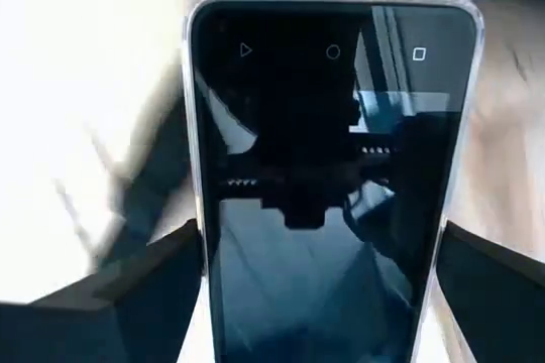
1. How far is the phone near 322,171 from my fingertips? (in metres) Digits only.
0.031
